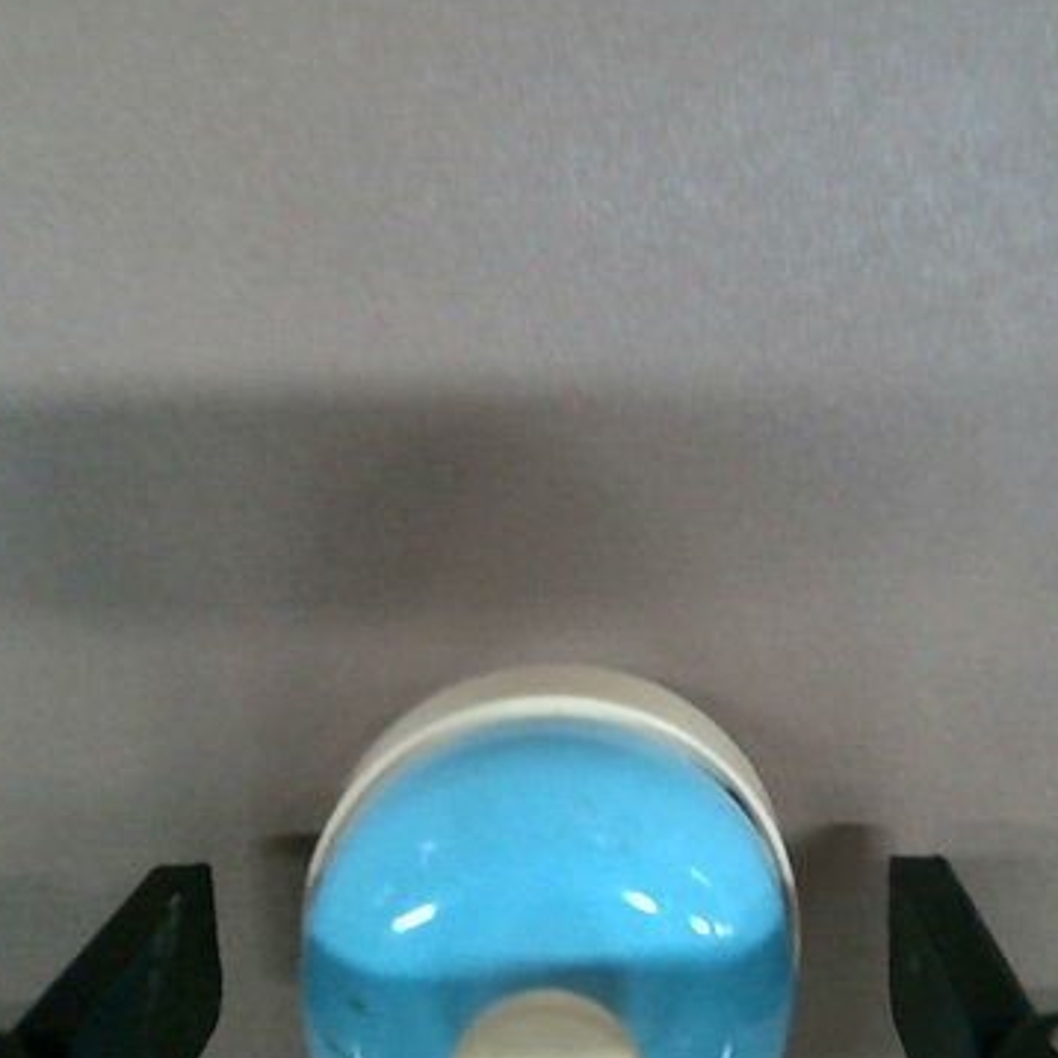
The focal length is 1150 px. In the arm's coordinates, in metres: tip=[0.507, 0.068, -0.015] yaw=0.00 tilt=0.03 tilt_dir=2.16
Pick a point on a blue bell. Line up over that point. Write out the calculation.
Blue bell: pixel (554, 908)
Spot straight below the gripper: (552, 882)
Offset right in the image ≈ 0.004 m
Offset up in the image ≈ 0.018 m, ignoring height (the point only appears below the landing spot because of the viewpoint)
Image right, in the arm's axes = (cos(yaw), sin(yaw)) = (cos(0.00), sin(0.00)) = (1.000, 0.000)
Image up, in the arm's axes = (-sin(yaw), cos(yaw)) = (0.000, 1.000)
Move = offset right * image right + offset up * image up = 0.004 * (1.000, 0.000) + 0.018 * (0.000, 1.000) = (0.004, 0.018) m
Target = tip + move = (0.507, 0.068) + (0.004, 0.018) = (0.511, 0.086) m
Distance to move = sqrt(0.004^2 + 0.018^2) = 0.018 m
Lined up to begin with (within 0.02 m)? 0.018 < 0.02, so yes
